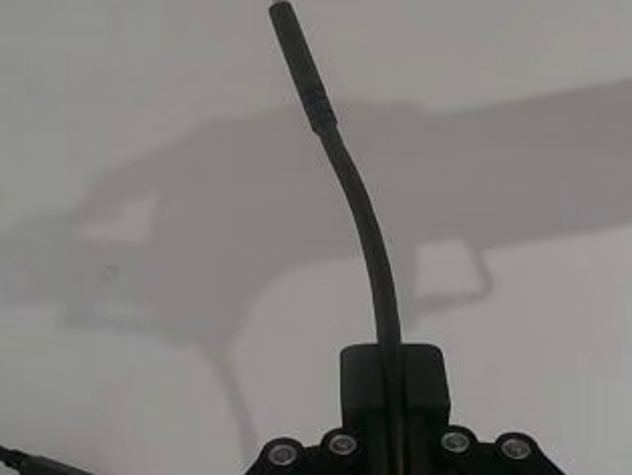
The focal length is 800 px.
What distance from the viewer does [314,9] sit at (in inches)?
15.07

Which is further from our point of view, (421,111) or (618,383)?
(421,111)

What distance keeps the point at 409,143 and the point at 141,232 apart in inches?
4.52

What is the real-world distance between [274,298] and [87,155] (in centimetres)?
11.8

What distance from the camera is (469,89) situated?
13.31 inches

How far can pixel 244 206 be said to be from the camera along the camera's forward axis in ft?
1.065

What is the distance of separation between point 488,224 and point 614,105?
0.078 meters

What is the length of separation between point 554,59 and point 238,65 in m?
0.142

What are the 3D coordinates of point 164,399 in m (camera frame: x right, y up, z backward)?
(-0.055, -0.059, -0.287)

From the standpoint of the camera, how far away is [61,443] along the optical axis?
0.940 ft

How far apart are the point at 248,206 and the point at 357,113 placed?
62 mm

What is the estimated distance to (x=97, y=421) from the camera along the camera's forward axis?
0.288 metres

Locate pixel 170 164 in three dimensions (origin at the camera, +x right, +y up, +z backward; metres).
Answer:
(-0.062, 0.031, -0.345)

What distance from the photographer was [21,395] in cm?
29.9

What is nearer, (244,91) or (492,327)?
(492,327)

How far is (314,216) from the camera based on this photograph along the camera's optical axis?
12.45 inches

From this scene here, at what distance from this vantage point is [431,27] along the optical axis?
0.362 metres

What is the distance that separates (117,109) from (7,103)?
0.198 ft

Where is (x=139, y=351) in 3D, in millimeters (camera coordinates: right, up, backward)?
(-65, -43, -298)

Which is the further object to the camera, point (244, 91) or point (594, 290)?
point (244, 91)

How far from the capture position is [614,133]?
31.5cm
